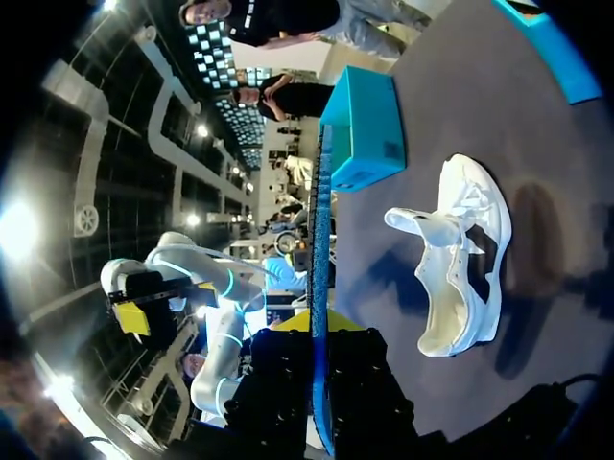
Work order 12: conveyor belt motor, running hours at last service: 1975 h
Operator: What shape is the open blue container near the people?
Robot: A rectangular box
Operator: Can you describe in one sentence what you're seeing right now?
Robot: I see a white sneaker and a blue bin on a grey table, with a white robot arm and a few people in a large indoor space, all turned sideways.
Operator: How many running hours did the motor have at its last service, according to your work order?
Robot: 1975 hours
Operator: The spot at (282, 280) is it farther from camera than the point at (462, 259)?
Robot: yep
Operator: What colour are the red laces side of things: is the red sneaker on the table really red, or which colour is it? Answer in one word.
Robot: White
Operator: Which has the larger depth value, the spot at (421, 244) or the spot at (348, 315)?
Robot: the spot at (348, 315)
